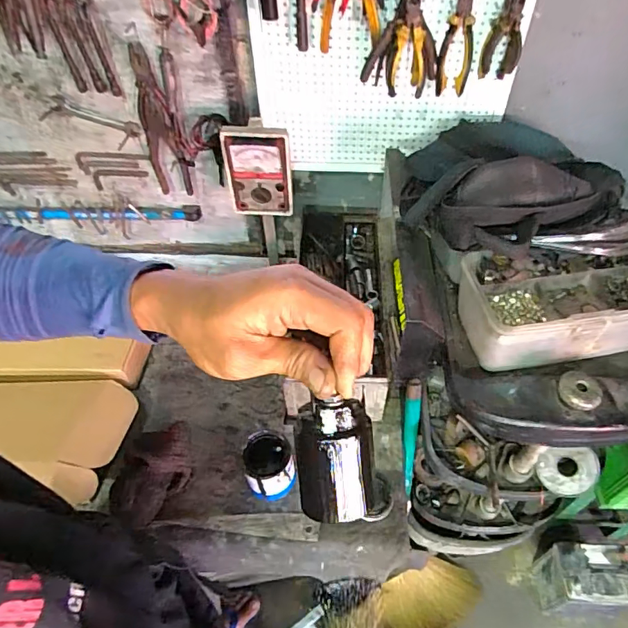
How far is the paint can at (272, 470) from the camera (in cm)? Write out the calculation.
Edge pixels: (268, 431), (268, 501)
Physical size: about 12.1 cm
Apparent size = 501 - 431 = 70 px
Focal length: about 460 px
Depth = focal length * physical size / apparent size = 460 * 12.1 / 70 = 79.5 cm
